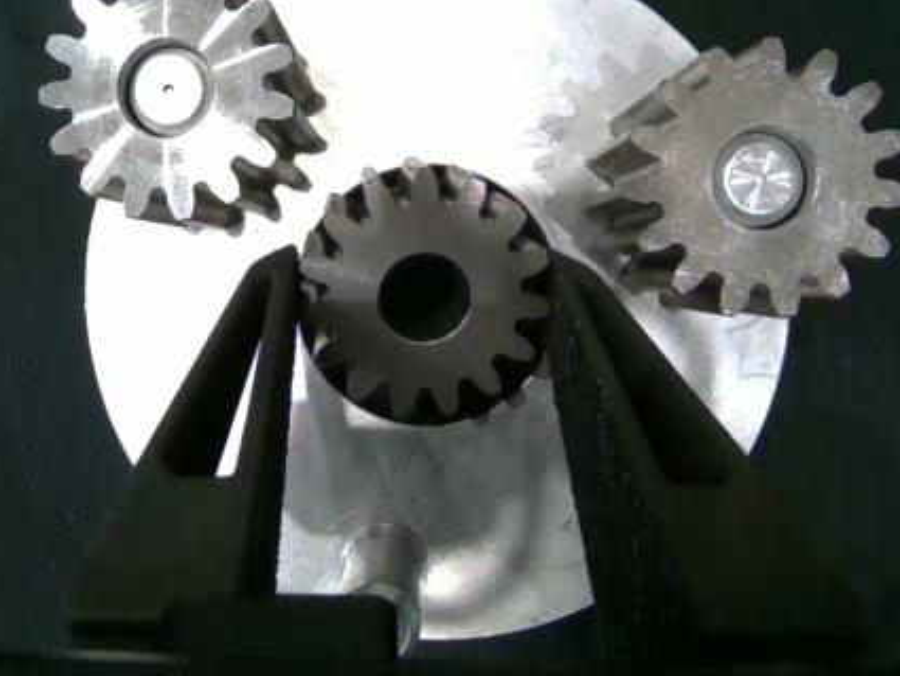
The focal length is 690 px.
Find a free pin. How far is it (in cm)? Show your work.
Pixel: (378, 554)
Endpoints: (341, 585), (420, 588)
Apparent size = √((420 − 341)² + (588 − 585)²) = 79 px
Actual size ≈ 1.4 cm
Depth = focal length × actual size / apparent size = 690 × 1.4 / 79 = 12.2 cm
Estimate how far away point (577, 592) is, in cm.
13.3
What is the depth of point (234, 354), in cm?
9.9
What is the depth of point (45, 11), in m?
0.14
